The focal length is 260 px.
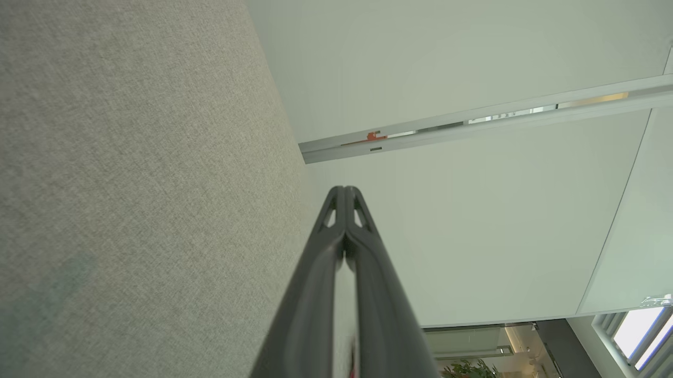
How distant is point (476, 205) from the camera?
0.814 m

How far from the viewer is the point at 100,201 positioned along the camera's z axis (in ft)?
0.435

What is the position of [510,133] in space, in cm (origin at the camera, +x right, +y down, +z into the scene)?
(47.9, -13.0, 68.7)

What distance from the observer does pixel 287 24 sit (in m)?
0.620

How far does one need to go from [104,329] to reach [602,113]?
986mm

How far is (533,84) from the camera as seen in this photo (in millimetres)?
616

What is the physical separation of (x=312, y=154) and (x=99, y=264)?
26.93 inches

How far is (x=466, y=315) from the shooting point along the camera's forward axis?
108.6 cm

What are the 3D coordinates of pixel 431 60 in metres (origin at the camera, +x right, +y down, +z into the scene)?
(0.234, -0.296, 0.619)

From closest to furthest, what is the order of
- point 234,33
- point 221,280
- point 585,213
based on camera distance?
point 221,280, point 234,33, point 585,213

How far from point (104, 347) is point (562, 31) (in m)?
0.876

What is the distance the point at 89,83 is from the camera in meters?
0.134

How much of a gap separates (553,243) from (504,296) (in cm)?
30.1

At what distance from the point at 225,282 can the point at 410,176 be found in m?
0.675

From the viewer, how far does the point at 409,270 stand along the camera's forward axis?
1001mm

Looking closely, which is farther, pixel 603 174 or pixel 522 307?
pixel 522 307

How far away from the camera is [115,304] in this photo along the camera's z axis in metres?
0.134

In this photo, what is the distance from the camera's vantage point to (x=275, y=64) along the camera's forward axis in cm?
67.0

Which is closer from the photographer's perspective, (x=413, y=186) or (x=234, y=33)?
(x=234, y=33)

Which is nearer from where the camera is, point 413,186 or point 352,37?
point 352,37

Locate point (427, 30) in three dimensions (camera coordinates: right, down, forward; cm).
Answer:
(21.4, -35.3, 58.8)

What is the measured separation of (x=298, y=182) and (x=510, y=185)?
0.694m

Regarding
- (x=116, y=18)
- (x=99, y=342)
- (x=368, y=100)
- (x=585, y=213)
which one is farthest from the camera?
(x=585, y=213)
